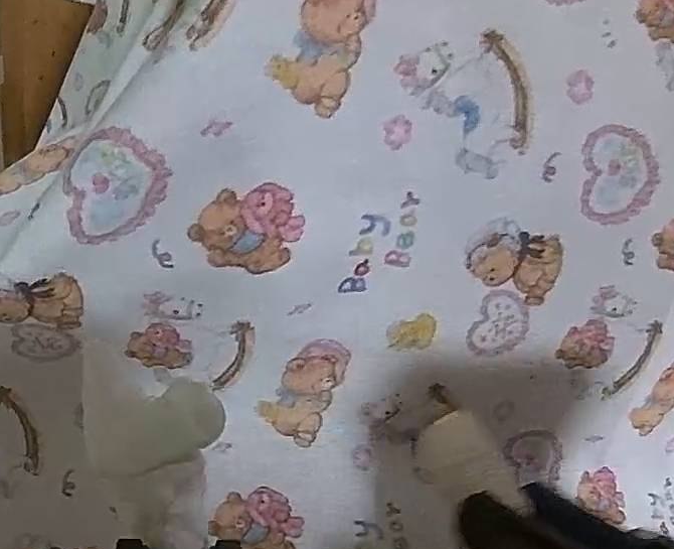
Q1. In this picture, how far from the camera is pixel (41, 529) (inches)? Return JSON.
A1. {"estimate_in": 6.8}

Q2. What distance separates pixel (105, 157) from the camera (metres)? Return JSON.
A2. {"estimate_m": 0.152}

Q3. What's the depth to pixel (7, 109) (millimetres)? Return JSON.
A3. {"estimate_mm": 426}

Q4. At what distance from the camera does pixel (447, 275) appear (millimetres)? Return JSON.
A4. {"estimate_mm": 214}

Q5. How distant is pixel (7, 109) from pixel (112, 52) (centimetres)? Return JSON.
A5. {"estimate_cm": 16.4}

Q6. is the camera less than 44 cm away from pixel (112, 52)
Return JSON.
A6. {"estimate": true}

